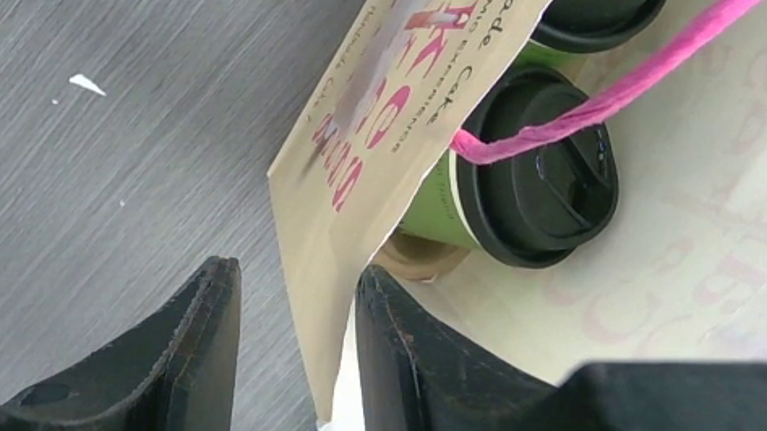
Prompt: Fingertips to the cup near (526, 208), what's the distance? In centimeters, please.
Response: Distance from the claw tips to the cup near (526, 208) is estimated at 13.8cm.

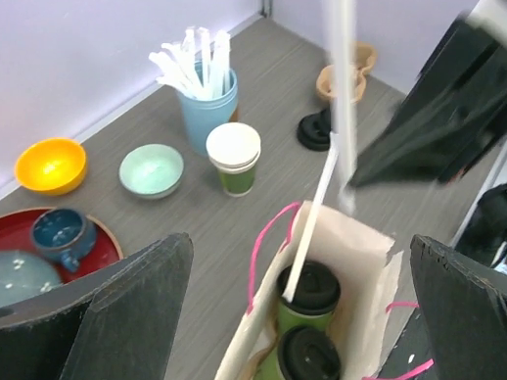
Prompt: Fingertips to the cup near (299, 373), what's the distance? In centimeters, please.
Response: Distance from the claw tips to the cup near (299, 373) is estimated at 34.7cm.

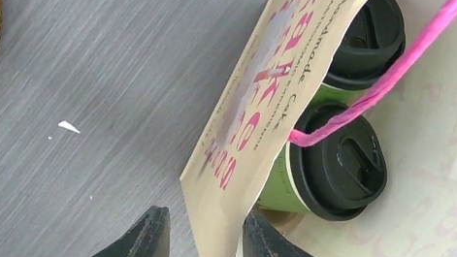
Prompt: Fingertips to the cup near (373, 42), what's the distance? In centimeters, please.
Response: Distance from the claw tips to the cup near (373, 42) is estimated at 18.2cm.

